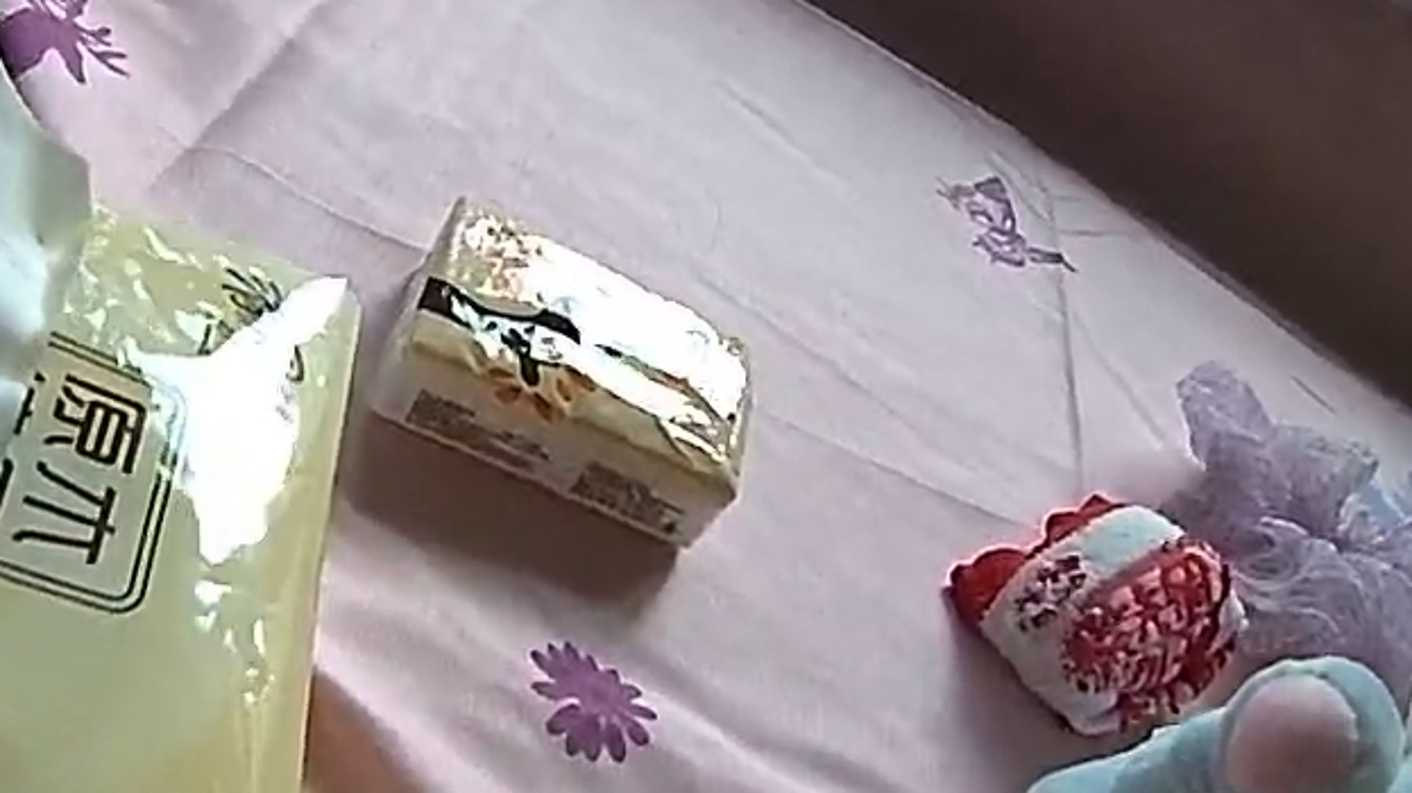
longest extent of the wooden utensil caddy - Wooden utensil caddy not found.
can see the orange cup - No.
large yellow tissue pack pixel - [80, 660]
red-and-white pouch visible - Yes.
